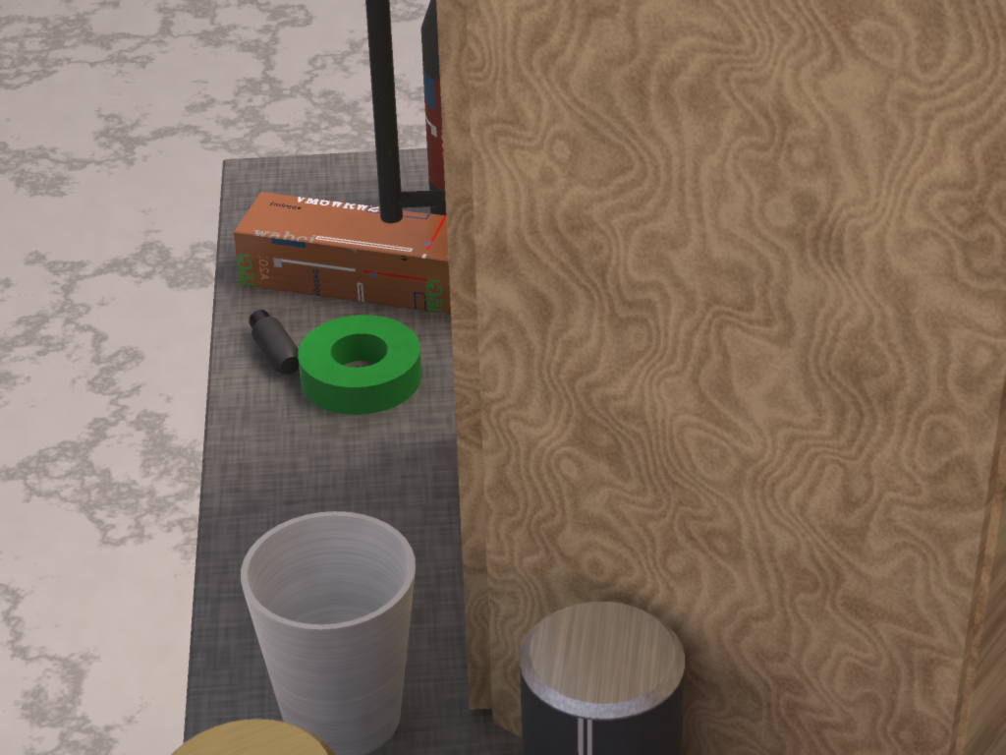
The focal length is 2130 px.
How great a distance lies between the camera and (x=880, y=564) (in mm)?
783

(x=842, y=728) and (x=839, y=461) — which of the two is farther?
(x=842, y=728)

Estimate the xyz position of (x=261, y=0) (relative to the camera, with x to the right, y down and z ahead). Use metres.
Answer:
(-0.382, -0.596, 3.374)

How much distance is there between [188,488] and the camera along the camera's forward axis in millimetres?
2419

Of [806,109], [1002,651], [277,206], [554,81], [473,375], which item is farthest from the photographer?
[277,206]

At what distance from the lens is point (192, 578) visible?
229.7 cm

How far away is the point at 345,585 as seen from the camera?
985 mm

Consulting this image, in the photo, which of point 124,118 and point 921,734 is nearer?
point 921,734

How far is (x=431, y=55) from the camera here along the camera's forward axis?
4.040 ft

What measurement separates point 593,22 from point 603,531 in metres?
0.230

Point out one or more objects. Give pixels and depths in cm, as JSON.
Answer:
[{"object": "cup", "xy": [336, 660], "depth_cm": 92.3}]

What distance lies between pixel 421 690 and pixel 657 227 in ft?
1.075

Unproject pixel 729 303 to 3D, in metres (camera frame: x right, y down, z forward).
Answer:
(0.081, -0.027, 0.763)

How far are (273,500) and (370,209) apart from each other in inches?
8.96

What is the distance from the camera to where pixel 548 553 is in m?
0.899

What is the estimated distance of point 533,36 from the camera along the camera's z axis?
2.476 feet

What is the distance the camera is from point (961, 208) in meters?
0.680

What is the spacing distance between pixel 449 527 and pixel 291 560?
5.73 inches
